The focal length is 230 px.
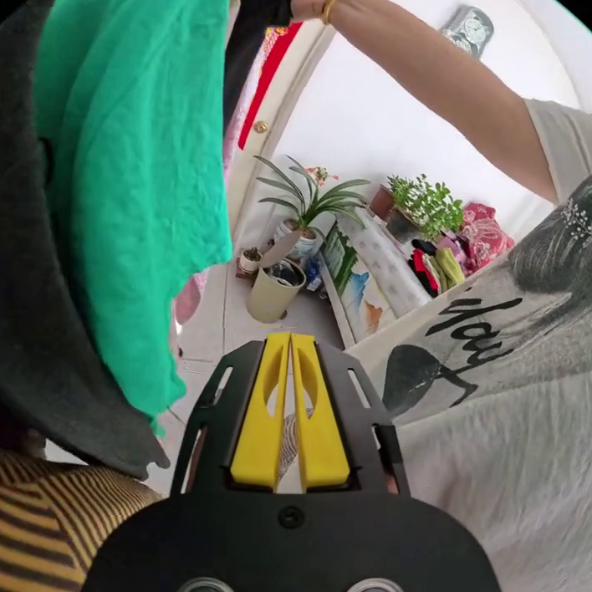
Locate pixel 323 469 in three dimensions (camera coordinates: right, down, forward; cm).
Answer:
(0.8, 5.0, 5.5)

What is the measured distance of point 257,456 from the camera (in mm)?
58

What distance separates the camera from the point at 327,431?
0.220ft

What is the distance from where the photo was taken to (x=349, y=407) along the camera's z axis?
0.245 ft

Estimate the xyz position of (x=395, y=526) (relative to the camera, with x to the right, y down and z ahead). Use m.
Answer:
(0.024, 0.053, 0.034)

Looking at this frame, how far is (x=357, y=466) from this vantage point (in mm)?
55

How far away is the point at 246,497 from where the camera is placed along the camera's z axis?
42mm

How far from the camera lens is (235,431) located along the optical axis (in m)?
0.065

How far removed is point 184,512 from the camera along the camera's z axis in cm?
3.6

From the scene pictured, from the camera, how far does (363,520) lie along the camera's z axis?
0.037 m

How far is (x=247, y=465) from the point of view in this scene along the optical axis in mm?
55

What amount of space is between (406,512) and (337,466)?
0.96 inches

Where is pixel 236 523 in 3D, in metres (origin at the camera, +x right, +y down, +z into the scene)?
(-0.014, 0.051, 0.036)
